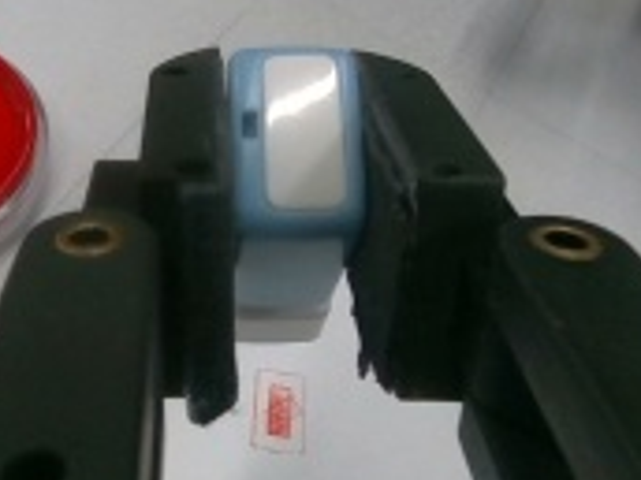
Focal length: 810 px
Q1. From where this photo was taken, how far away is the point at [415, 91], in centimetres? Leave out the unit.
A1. 10

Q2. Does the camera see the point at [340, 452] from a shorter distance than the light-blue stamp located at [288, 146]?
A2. No.

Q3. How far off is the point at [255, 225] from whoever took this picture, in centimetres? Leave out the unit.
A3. 10

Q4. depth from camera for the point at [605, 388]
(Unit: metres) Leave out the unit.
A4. 0.06

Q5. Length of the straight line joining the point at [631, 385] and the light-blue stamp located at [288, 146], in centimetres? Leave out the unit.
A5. 5

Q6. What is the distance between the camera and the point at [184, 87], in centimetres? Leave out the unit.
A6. 10

